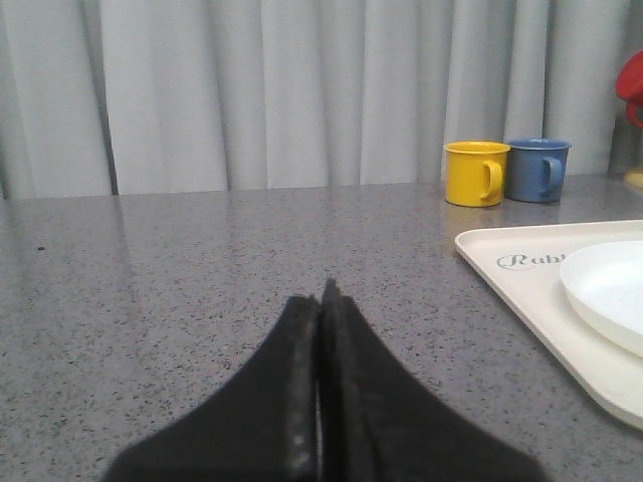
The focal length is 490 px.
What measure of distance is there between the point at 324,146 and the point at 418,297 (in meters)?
0.374

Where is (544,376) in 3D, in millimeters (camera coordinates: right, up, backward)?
(123, -87, -275)

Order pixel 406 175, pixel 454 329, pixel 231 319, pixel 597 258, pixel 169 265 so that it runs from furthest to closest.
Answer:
pixel 406 175, pixel 169 265, pixel 597 258, pixel 231 319, pixel 454 329

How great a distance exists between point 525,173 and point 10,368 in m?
0.542

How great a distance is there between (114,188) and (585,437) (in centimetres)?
65.3

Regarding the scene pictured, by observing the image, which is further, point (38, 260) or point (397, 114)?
point (397, 114)

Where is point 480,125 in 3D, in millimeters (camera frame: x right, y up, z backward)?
(224, 133, -701)

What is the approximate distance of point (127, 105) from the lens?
25.77 inches

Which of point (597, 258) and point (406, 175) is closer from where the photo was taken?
point (597, 258)

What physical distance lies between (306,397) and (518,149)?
22.80 inches

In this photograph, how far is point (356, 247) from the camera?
0.474m

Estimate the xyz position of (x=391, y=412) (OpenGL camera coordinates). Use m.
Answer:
(0.010, -0.027, -0.070)

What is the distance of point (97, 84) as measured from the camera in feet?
2.180

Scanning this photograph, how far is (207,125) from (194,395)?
46.8cm

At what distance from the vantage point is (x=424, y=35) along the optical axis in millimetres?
674

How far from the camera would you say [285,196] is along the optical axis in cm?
67.2

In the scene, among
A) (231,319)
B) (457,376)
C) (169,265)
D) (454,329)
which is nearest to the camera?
(457,376)

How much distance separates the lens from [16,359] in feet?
1.010

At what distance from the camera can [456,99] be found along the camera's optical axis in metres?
0.685

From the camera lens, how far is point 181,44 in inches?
25.02

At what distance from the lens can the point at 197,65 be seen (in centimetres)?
64.5

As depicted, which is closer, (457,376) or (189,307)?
(457,376)

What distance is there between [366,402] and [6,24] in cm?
71.7
